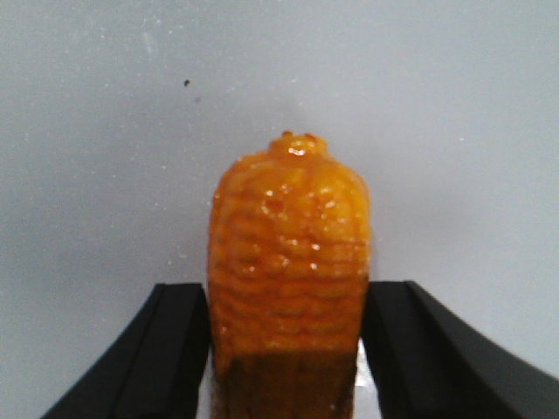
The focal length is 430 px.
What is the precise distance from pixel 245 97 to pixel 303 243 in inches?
2.40

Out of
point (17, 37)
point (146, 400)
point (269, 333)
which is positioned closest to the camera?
point (146, 400)

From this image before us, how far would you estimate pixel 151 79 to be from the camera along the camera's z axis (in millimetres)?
135

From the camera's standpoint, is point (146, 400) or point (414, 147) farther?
point (414, 147)

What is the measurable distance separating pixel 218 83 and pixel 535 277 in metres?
0.12

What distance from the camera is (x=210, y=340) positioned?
110mm

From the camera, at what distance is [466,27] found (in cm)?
13.6

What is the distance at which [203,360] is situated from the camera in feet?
0.34

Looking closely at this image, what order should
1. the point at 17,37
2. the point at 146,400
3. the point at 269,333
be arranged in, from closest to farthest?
1. the point at 146,400
2. the point at 269,333
3. the point at 17,37

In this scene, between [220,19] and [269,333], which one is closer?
[269,333]

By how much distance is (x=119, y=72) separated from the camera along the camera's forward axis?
0.440ft

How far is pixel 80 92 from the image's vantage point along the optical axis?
0.441 ft

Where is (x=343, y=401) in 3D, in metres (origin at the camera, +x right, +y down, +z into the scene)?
(0.016, 0.048, 0.103)

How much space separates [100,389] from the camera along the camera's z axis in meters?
0.08

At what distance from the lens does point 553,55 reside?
0.14 meters

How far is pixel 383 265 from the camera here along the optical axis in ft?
0.46

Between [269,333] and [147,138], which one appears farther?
[147,138]

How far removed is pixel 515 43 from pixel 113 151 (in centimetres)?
13.1

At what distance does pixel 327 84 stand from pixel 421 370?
88 millimetres

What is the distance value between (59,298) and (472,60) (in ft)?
0.50

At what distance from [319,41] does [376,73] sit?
0.068ft

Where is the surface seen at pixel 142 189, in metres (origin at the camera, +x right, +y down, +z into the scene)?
(-0.043, -0.003, 0.137)

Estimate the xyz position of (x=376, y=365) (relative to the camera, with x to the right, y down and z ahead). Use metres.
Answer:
(0.023, 0.039, 0.101)
